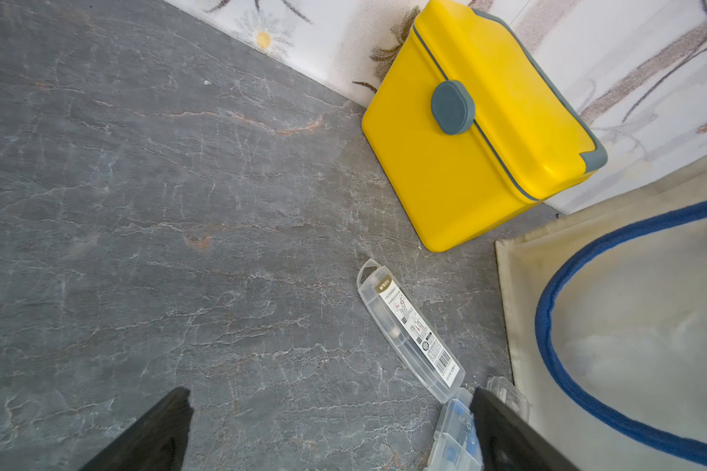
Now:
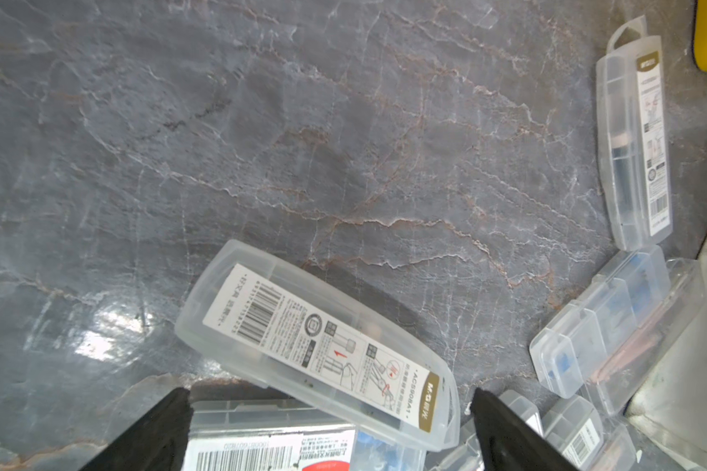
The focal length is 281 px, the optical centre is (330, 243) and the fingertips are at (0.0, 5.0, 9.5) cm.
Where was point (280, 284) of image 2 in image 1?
out of view
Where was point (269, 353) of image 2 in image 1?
out of view
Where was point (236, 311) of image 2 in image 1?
out of view
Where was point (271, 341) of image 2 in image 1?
out of view
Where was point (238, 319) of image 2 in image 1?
out of view
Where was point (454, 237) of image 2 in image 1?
out of view
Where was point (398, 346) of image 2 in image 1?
out of view
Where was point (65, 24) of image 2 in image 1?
out of view
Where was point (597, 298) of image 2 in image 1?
[438, 458]
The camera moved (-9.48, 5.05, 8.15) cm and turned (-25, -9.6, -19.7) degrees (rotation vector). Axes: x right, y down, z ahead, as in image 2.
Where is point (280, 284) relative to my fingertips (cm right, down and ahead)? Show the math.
Match in image 1: out of view, so can't triangulate
Depth ~ 11.8 cm
Right of the camera = (x - centre x) * depth / focal length = (280 - 330) * 11.8 / 281 = -2.1 cm
Down from the camera = (y - centre y) * depth / focal length = (284 - 243) * 11.8 / 281 = 1.7 cm
Offset = (right, down, depth) - fingertips = (-2.1, 1.7, 11.8) - (0.0, 5.0, 9.5) = (-2.1, -3.3, 2.3) cm
Between the fingers? no
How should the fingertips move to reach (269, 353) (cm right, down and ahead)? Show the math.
Match in image 1: out of view, so can't triangulate
Depth ~ 10.4 cm
Right of the camera ~ -2.3 cm
Down from the camera ~ 3.8 cm
Offset = (right, down, depth) - fingertips = (-2.3, 3.8, 10.4) - (0.0, 5.0, 9.5) = (-2.3, -1.2, 0.9) cm
Between the fingers? maybe
